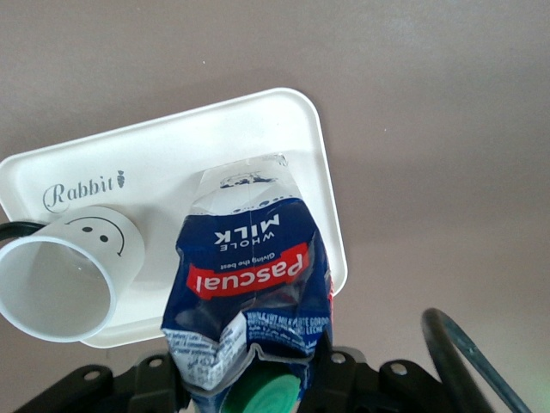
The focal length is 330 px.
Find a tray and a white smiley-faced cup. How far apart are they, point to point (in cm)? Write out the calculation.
Tray: at (140, 169), depth ≈ 30.8 cm
White smiley-faced cup: at (65, 274), depth ≈ 31.2 cm
Difference in the image plane ≈ 12.3 cm
Depth difference = 31.2 - 30.8 = 0.4 cm
Total distance = sqrt(difference in the image plane^2 + depth difference^2) = sqrt(12.3^2 + 0.4^2) = 12.3 cm
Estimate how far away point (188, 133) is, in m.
0.30
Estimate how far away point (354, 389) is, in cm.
10.2
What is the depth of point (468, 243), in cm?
35.0
